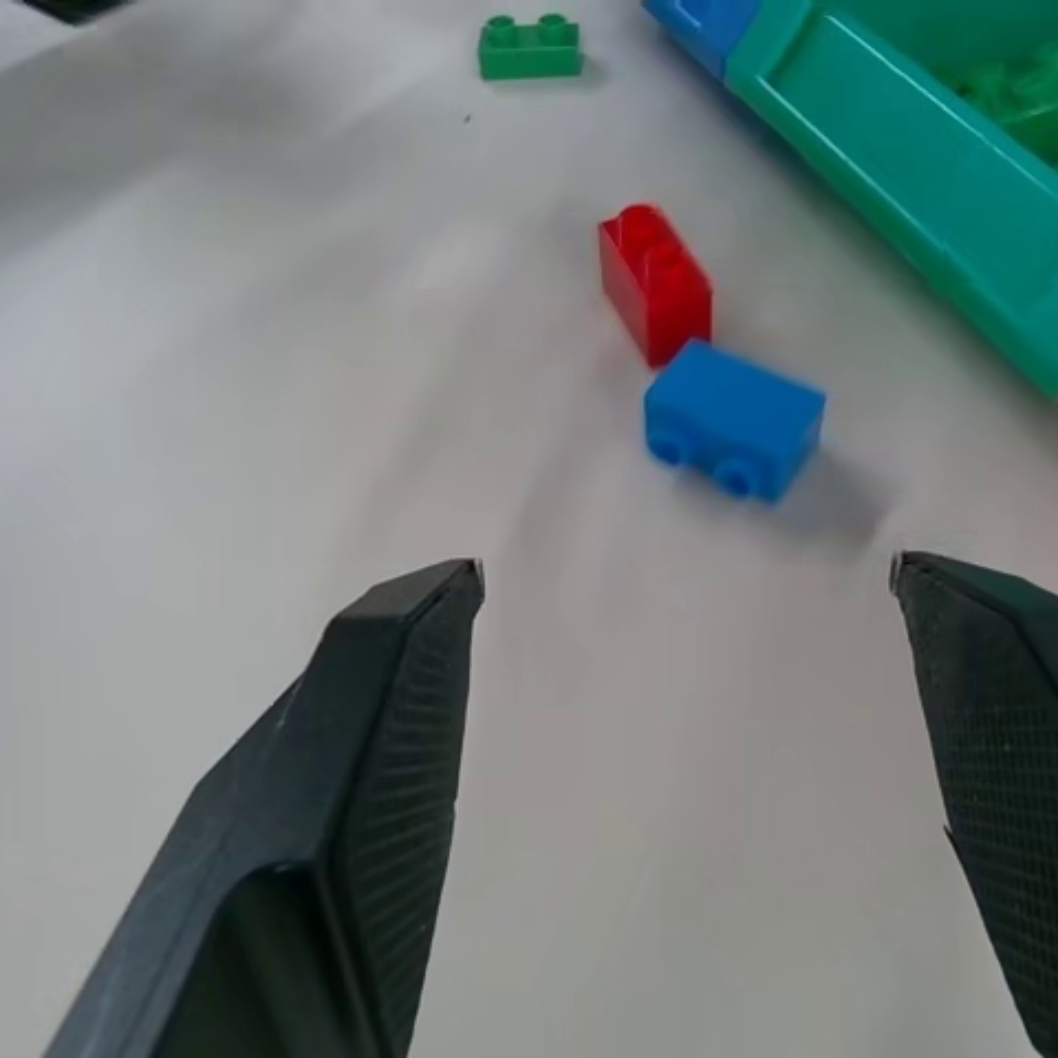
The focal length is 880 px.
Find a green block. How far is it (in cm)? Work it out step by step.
Pixel: (530, 47)
Edge pixels: (479, 49), (580, 45)
Apparent span = sqrt((580 - 479)^2 + (49 - 45)^2) = 101 px
Actual span: about 3.1 cm
Distance from the camera = focal length * actual span / apparent span = 880 * 3.1 / 101 = 27.0 cm
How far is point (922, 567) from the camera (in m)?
0.098
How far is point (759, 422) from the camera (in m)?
0.172
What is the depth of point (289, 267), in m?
0.221
